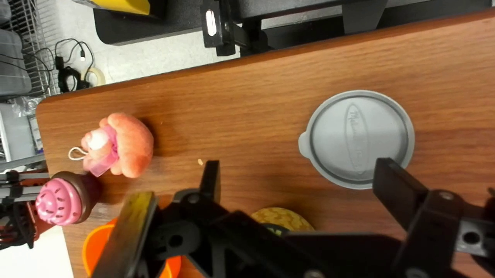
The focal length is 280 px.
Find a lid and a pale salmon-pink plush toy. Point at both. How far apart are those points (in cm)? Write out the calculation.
Lid: pixel (360, 130), depth ≈ 18.5 cm
Pale salmon-pink plush toy: pixel (117, 144), depth ≈ 23.2 cm
Offset across the image ≈ 17.9 cm
Depth offset = 23.2 - 18.5 = 4.7 cm
Distance = sqrt(offset across the image^2 + depth offset^2) = sqrt(17.9^2 + 4.7^2) = 18.5 cm
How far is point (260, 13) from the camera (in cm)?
24.9
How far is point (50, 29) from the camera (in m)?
1.213
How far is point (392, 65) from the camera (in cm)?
17.4
